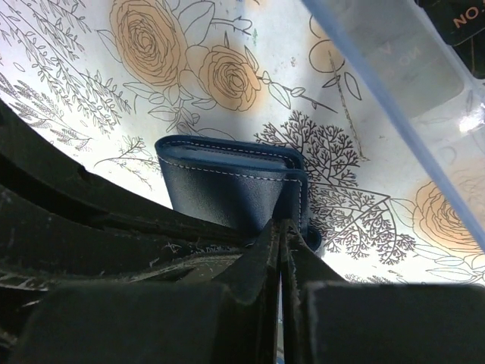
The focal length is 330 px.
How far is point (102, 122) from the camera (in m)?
0.185
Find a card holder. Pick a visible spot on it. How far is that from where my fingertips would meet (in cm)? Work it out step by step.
Where the fingertips would meet: at (280, 226), depth ≈ 14.9 cm
Card holder: at (236, 181), depth ≈ 14.4 cm
Ahead = object depth − fingertip depth = 14.4 − 14.9 = -0.5 cm
Right of the fingertips ≈ -2.0 cm
Down from the fingertips ≈ -2.0 cm
Distance = √(ahead² + right² + down²) = √((-0.5)² + (-2.0)² + (-2.0)²) = 2.9 cm
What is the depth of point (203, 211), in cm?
16.1
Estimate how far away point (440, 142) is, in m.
0.111
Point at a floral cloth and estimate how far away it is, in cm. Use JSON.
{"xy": [120, 72], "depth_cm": 15.6}
